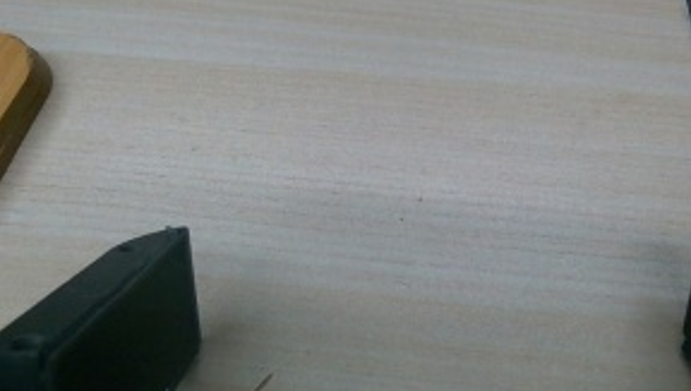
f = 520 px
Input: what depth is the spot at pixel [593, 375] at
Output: 9.1 cm or so.
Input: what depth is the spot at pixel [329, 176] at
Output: 11.7 cm or so.
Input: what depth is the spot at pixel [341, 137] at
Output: 12.2 cm or so.
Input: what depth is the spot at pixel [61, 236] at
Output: 11.6 cm or so.
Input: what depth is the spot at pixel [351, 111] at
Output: 12.5 cm or so.
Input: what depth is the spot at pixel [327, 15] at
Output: 14.2 cm or so.
